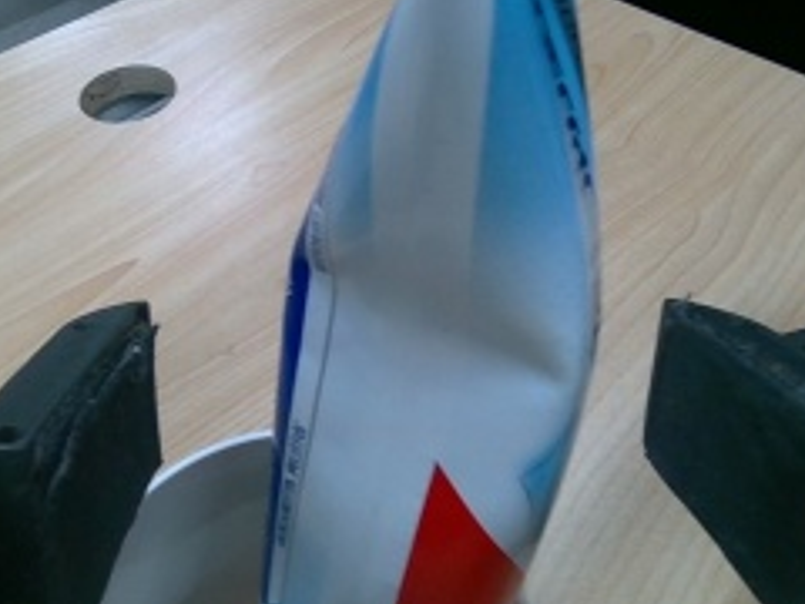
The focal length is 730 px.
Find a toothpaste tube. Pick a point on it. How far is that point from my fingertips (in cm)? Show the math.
Where the fingertips would meet: at (387, 353), depth ≈ 11.4 cm
Toothpaste tube: at (441, 296), depth ≈ 8.4 cm
Ahead = object depth - fingertip depth = 8.4 - 11.4 = -3.0 cm
Right of the fingertips ≈ 0.4 cm
Down from the fingertips ≈ -0.8 cm
Total distance = √(ahead² + right² + down²) = √((-3.0)² + 0.4² + (-0.8)²) = 3.1 cm
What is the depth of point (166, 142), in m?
0.349
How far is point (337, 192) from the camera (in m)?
0.087
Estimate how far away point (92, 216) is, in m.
0.319
